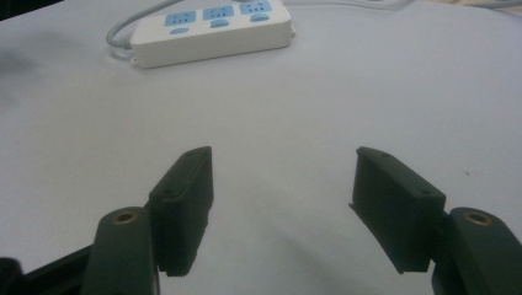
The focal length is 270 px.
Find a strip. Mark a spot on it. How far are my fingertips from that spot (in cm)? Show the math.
Where the fingertips would meet: pixel (281, 163), depth ≈ 11.2 cm
Strip: pixel (209, 31), depth ≈ 26.9 cm
Ahead = object depth - fingertip depth = 26.9 - 11.2 = 15.7 cm
Right of the fingertips ≈ -6.0 cm
Down from the fingertips ≈ -12.4 cm
Total distance = √(ahead² + right² + down²) = √(15.7² + (-6.0)² + (-12.4)²) = 20.9 cm
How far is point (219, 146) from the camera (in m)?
0.197
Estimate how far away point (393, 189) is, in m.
0.076
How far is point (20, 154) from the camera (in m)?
0.209
